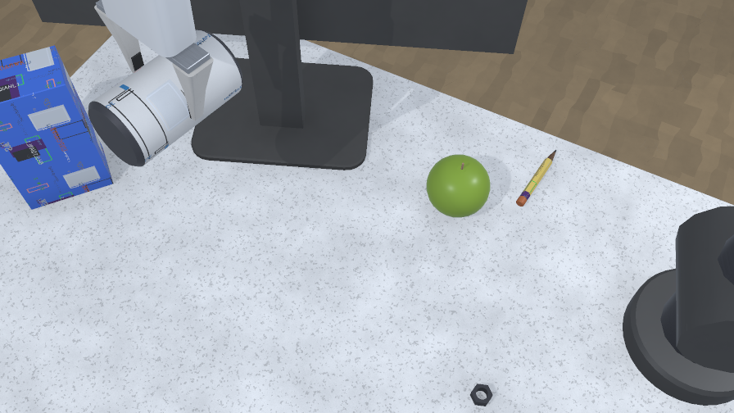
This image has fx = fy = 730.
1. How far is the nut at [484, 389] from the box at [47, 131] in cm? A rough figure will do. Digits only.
53
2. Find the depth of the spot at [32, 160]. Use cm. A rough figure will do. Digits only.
80
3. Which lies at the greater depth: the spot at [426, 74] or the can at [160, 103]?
spot at [426, 74]
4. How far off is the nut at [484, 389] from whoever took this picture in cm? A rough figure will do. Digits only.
74
